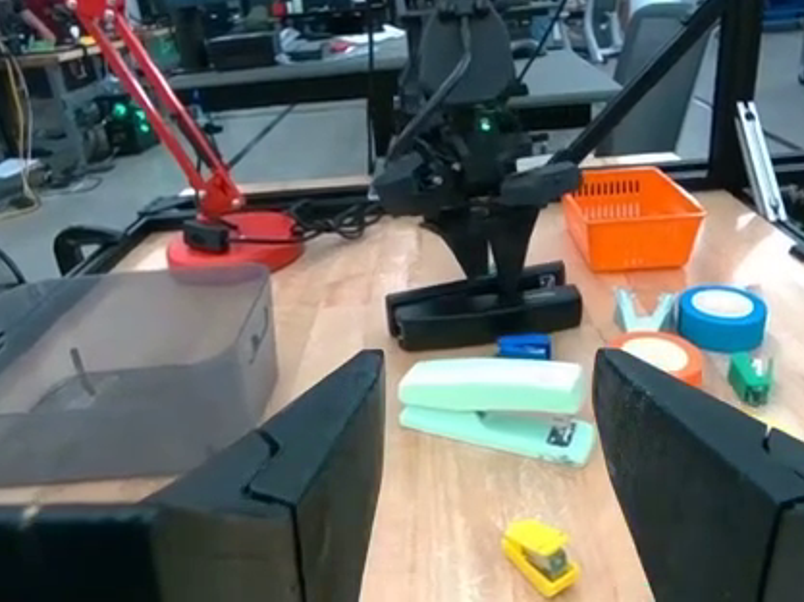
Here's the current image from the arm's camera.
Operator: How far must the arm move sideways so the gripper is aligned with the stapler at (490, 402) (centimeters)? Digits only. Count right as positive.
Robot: 2.5
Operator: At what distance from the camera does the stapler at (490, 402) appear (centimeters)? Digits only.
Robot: 36.8
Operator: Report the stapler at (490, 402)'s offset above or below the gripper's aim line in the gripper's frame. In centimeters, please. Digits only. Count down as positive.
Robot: 14.9
